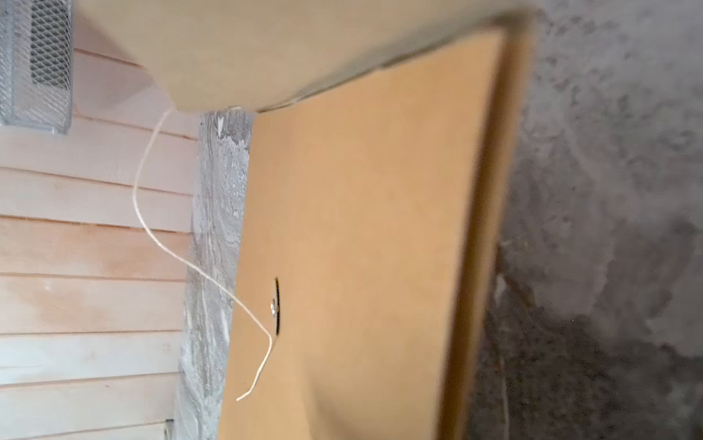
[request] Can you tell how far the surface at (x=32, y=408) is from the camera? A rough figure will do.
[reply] 44 centimetres
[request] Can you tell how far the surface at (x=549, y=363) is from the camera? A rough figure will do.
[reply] 9 centimetres
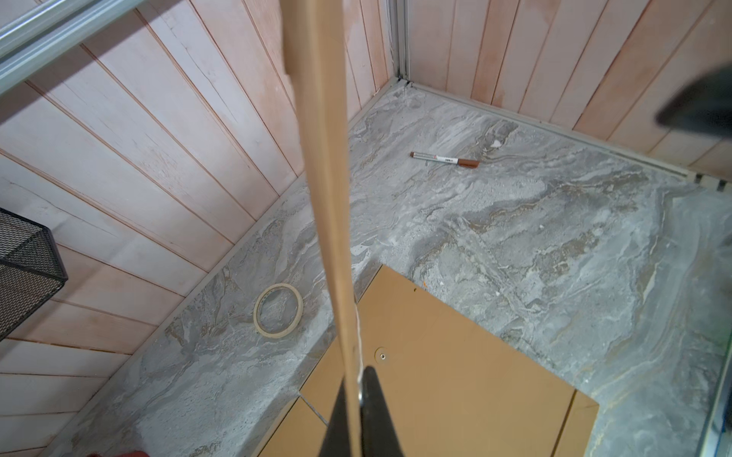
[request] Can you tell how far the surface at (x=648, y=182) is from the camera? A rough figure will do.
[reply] 44 centimetres
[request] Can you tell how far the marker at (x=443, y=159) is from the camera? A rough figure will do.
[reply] 53 centimetres
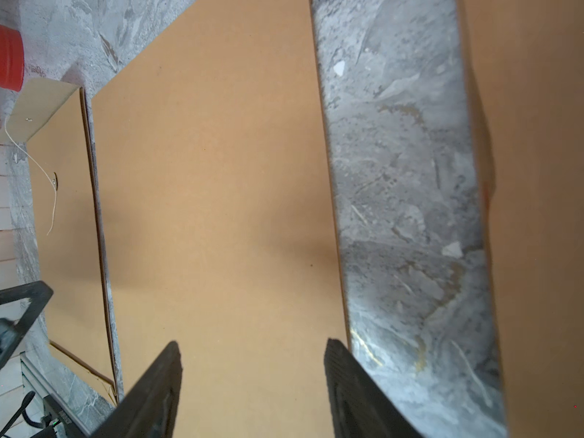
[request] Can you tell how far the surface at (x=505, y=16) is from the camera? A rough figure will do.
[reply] 9 centimetres
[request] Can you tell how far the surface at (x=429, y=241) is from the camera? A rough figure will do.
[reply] 11 centimetres
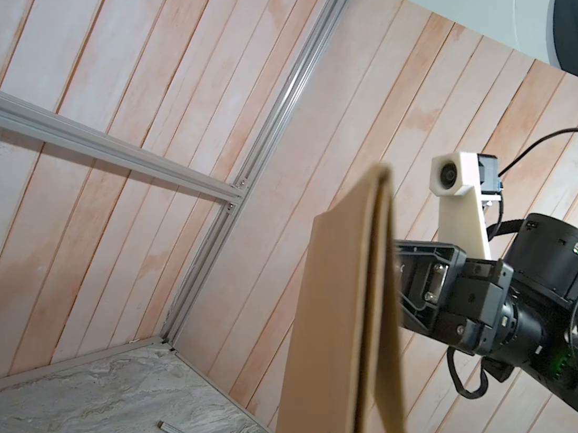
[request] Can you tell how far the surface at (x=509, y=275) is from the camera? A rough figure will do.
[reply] 23 centimetres
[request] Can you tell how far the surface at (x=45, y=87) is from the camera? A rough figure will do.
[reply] 50 centimetres
